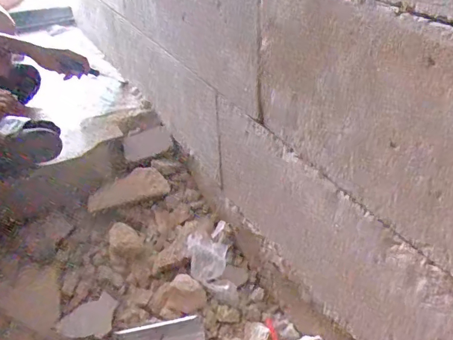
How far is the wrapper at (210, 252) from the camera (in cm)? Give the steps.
Edges: (218, 222), (226, 289)
Real size ≈ 12.2 cm
Size in pixels = √((226 - 218)² + (289 - 222)²) = 67 px
Focal length ≈ 450 px
Distance from the camera = focal length · real size / size in pixels = 450 · 12.2 / 67 = 81.9 cm
